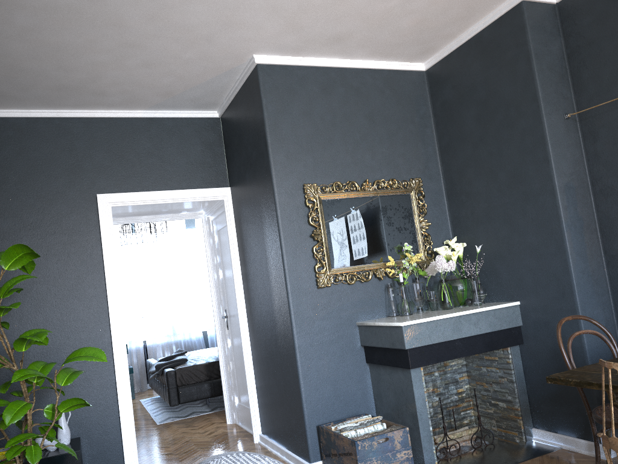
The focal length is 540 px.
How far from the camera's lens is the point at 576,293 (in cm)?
336

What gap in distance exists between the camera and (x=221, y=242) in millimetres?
5482

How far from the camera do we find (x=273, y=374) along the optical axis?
423 centimetres

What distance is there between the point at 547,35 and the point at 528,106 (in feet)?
1.61

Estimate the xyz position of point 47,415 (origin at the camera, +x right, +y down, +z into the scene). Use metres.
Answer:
(-1.56, 1.05, 3.20)

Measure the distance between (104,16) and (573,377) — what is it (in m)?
3.13

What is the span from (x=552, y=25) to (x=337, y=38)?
1459mm

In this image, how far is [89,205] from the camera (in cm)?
442

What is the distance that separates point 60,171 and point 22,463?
2.27 m

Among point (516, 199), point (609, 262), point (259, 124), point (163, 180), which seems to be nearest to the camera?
point (609, 262)

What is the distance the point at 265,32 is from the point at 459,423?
3.21m

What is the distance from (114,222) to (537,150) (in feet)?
12.9

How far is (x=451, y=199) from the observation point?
4379 mm

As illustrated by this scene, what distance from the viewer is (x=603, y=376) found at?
2003 millimetres

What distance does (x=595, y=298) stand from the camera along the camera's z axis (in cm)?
342

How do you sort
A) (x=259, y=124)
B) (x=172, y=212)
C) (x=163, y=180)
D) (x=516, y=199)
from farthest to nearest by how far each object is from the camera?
(x=172, y=212) > (x=163, y=180) > (x=259, y=124) > (x=516, y=199)

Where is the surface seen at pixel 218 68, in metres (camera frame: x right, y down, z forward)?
(-0.69, -1.30, 4.04)

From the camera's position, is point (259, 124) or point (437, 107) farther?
point (437, 107)

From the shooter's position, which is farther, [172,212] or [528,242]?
[172,212]

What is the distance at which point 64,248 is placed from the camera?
4307mm

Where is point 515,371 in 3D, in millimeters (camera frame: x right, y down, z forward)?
(1459, 921, 3777)

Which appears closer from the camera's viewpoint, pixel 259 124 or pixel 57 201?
pixel 259 124

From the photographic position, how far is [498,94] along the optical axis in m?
3.81
